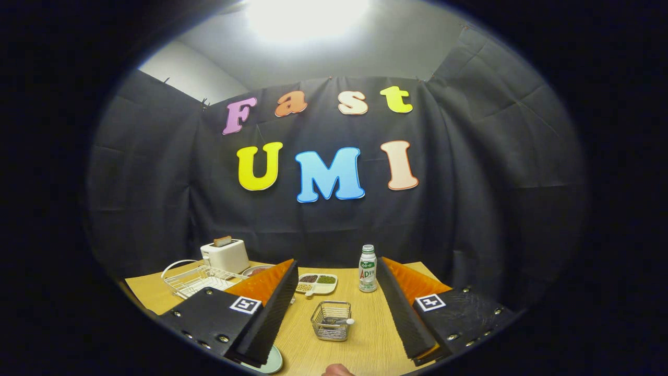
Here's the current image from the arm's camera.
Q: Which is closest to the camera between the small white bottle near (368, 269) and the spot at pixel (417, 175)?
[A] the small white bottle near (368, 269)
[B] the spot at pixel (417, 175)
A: A
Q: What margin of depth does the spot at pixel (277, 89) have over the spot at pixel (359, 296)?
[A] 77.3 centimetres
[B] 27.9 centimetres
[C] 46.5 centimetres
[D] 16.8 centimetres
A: C
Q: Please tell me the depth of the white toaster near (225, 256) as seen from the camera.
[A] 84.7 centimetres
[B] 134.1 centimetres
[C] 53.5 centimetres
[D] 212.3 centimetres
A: C
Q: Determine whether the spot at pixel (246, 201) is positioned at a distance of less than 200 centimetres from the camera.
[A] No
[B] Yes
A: B
